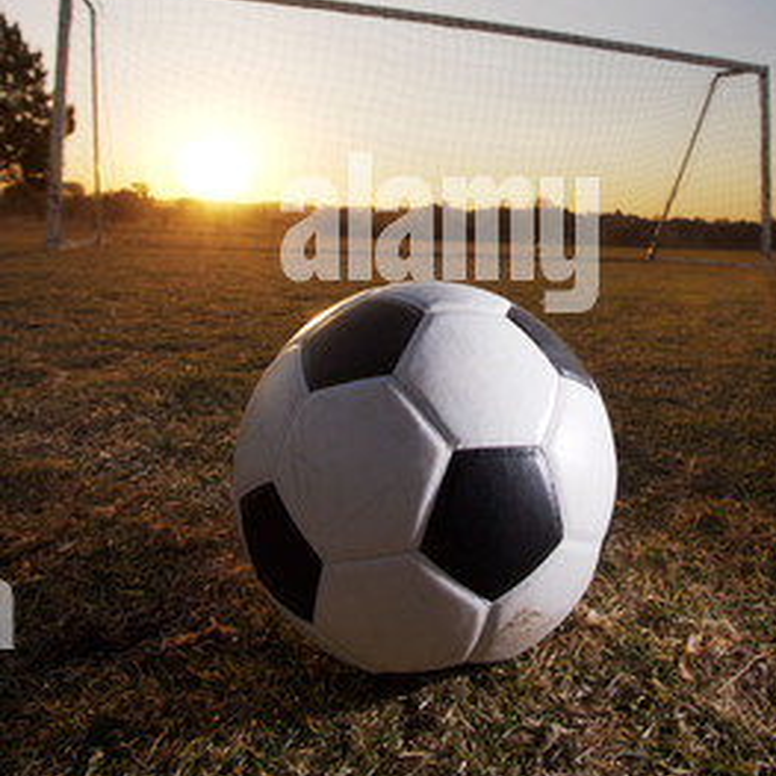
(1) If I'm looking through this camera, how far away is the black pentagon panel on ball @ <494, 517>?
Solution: In this image, the depth of the black pentagon panel on ball @ <494, 517> is roughly 43.9 centimeters.
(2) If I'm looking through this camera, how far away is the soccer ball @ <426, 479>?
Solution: In this image, the depth of the soccer ball @ <426, 479> is roughly 43.5 centimeters.
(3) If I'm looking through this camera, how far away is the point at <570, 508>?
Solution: In this image, the depth of the point at <570, 508> is roughly 46.9 centimeters.
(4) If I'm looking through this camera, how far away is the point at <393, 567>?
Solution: In this image, the depth of the point at <393, 567> is roughly 42.9 centimeters.
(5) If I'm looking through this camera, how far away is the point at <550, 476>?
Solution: In this image, the depth of the point at <550, 476> is roughly 46.4 centimeters.
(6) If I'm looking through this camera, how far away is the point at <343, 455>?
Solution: In this image, the depth of the point at <343, 455> is roughly 44.5 centimeters.
